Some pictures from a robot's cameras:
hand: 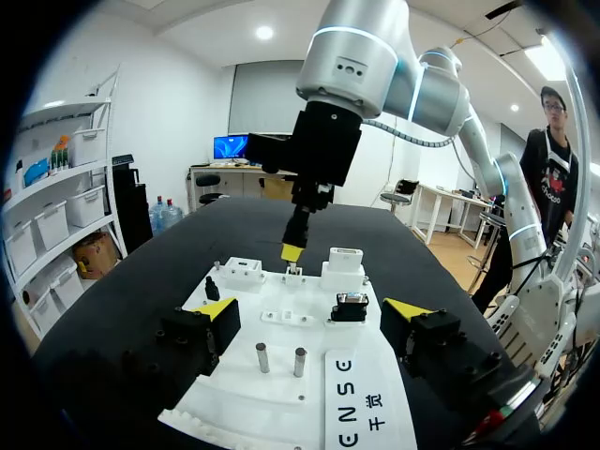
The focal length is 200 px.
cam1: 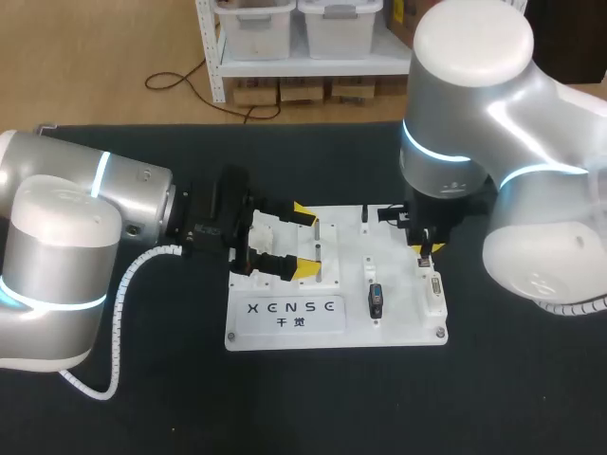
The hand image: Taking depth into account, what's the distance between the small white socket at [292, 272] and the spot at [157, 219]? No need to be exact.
6 ft.
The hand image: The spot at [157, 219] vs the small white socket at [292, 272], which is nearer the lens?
The small white socket at [292, 272].
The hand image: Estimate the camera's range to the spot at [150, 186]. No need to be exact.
5 ft.
